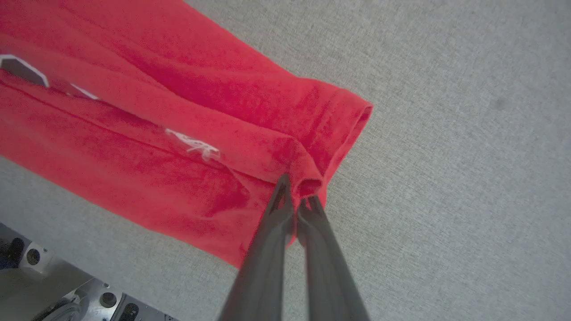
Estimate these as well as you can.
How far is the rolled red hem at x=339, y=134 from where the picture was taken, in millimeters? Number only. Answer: 126
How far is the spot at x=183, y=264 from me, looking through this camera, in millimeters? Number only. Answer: 146
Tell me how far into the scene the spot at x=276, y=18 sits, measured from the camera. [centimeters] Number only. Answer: 13.5
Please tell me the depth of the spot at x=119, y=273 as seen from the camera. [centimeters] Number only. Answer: 14.9
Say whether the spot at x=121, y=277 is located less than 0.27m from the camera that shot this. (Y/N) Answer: Y
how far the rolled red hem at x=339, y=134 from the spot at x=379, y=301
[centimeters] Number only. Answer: 12.2
